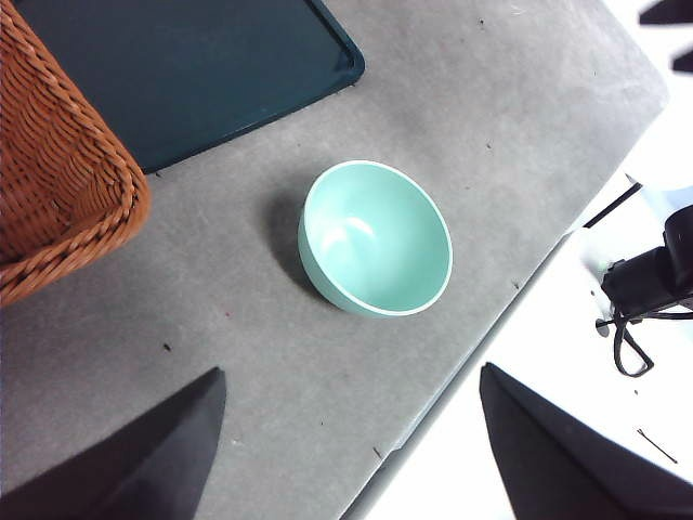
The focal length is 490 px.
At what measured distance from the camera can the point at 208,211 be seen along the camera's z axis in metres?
0.354

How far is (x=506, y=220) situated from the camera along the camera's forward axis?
50.5 centimetres

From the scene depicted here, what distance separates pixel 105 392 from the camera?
0.283 m

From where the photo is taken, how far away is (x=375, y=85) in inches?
19.29

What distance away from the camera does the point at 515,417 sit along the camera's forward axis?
0.321 feet

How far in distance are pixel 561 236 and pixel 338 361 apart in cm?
31.6

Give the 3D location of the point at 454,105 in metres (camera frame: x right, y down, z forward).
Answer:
(0.108, -0.169, 0.537)

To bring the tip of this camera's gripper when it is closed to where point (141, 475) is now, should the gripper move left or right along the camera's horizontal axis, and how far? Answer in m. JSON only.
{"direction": "left", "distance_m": 0.037}

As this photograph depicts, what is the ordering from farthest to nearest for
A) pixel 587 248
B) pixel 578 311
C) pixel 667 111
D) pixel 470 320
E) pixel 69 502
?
1. pixel 667 111
2. pixel 587 248
3. pixel 578 311
4. pixel 470 320
5. pixel 69 502

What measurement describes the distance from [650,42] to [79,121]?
0.956 meters

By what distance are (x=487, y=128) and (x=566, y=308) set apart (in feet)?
0.699

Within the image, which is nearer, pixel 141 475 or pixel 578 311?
pixel 141 475

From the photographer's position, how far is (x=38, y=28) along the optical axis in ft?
1.113

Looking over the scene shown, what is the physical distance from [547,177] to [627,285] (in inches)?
5.88

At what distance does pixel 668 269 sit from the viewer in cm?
46.3

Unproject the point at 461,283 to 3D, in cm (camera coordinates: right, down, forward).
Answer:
(9.7, 2.1, 44.5)

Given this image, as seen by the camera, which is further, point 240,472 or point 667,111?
point 667,111

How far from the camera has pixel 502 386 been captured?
0.106 metres

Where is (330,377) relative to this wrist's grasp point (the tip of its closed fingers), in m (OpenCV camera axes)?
(-0.018, 0.054, 0.228)

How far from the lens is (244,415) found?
0.314 meters

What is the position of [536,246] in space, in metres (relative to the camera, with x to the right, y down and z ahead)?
(0.189, -0.015, 0.512)

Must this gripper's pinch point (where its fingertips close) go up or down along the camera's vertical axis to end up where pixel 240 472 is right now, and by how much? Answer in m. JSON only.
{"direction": "down", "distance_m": 0.099}

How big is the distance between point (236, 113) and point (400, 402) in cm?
25.9

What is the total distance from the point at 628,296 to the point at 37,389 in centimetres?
51.0

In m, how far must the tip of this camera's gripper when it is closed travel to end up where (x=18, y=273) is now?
0.188

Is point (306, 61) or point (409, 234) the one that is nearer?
point (409, 234)

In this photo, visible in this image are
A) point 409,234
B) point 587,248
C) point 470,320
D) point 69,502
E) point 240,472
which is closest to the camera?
point 69,502
